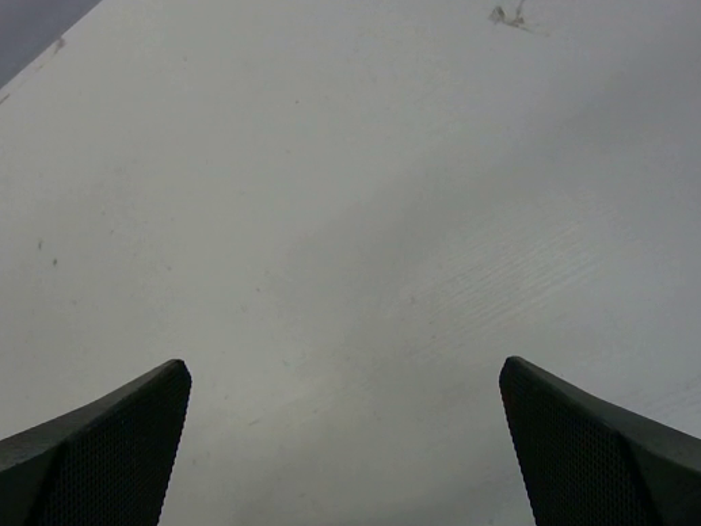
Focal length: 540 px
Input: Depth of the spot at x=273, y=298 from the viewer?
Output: About 40.3 cm.
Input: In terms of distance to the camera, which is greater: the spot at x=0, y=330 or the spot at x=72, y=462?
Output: The spot at x=0, y=330.
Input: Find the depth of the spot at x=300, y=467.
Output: About 37.5 cm.
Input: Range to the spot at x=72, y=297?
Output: About 47.6 cm.
